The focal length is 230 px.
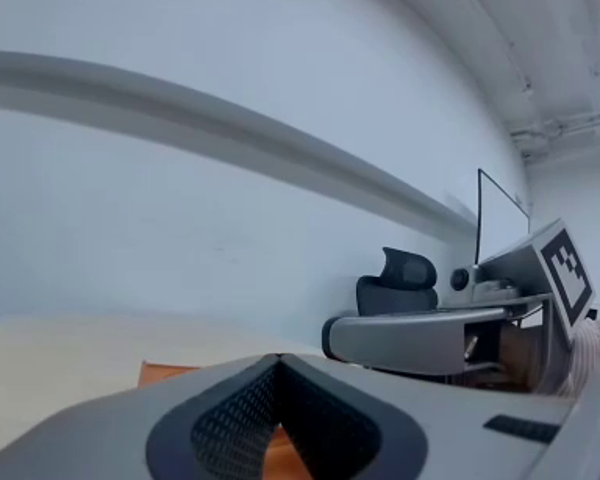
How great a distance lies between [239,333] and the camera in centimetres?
73.1

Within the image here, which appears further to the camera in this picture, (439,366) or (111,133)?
(111,133)

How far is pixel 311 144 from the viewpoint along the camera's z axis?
892 mm

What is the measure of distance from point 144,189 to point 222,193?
27.3cm

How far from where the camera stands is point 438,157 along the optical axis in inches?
50.88

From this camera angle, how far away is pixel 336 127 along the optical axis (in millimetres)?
890

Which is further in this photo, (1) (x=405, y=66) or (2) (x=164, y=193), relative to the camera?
(1) (x=405, y=66)

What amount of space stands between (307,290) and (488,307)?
2.913ft

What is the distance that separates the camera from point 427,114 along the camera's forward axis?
1.27 meters

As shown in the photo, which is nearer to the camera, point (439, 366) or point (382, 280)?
point (439, 366)

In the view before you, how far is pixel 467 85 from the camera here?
1761 millimetres

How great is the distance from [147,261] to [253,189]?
462mm

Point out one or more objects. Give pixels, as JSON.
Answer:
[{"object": "box", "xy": [289, 472]}]

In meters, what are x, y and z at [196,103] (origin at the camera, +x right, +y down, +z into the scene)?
(-0.349, -0.469, 0.692)

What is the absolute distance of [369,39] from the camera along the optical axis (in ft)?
3.44

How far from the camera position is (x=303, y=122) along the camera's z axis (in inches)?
32.02

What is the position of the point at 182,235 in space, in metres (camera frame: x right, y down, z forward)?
(-0.403, -0.015, 0.746)

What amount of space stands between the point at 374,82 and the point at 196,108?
869 millimetres
